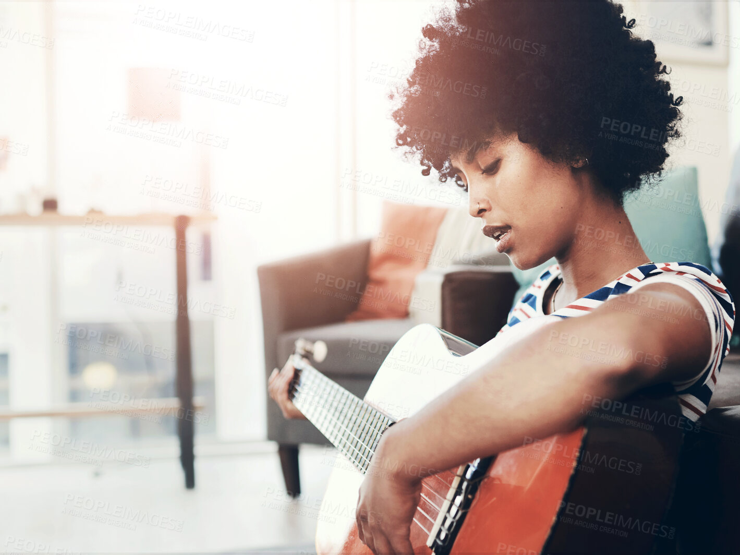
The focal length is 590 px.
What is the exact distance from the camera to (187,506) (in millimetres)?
1771

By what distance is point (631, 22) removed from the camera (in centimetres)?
78

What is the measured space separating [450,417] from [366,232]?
83.1 inches

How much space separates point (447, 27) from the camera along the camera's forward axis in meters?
0.84

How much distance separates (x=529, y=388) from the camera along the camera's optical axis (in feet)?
1.68

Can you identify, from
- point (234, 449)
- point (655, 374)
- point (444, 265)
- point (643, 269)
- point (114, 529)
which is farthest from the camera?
point (234, 449)

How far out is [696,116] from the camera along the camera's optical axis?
244 centimetres

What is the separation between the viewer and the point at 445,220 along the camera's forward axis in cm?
211

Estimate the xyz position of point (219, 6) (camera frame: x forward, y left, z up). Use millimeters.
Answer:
(2426, 599, 1089)

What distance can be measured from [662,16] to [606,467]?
2.54 meters

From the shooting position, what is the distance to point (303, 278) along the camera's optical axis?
188cm

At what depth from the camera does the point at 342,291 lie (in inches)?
79.5

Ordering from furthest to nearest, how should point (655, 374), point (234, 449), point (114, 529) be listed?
1. point (234, 449)
2. point (114, 529)
3. point (655, 374)

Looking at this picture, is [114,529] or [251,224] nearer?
[114,529]

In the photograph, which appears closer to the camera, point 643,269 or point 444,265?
point 643,269

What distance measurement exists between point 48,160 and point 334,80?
45.8 inches

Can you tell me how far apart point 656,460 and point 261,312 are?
1.40 meters

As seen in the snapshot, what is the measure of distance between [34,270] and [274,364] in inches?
47.4

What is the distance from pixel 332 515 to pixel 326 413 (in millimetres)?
186

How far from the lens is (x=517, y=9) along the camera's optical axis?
0.76m

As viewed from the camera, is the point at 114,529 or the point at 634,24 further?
the point at 114,529

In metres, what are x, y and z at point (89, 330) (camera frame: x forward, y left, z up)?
(2.42, 1.10, -0.21)

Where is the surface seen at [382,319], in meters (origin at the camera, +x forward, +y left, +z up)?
(1.94, -0.04, -0.14)
